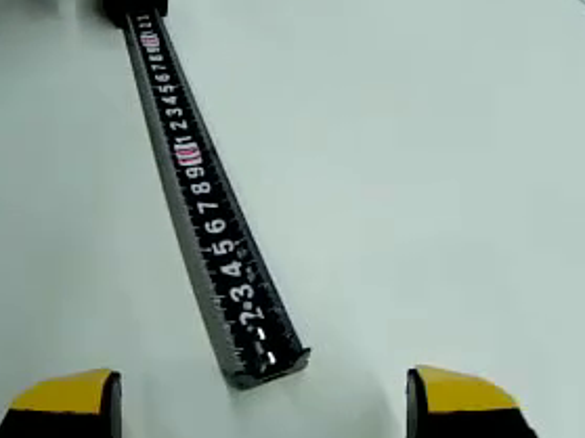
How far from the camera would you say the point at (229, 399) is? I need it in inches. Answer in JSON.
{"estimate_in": 5.7}

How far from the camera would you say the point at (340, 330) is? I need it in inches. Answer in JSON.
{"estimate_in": 6.3}

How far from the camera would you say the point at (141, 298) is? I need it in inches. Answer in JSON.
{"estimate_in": 6.4}

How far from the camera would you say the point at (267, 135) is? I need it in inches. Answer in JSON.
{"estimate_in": 8.2}

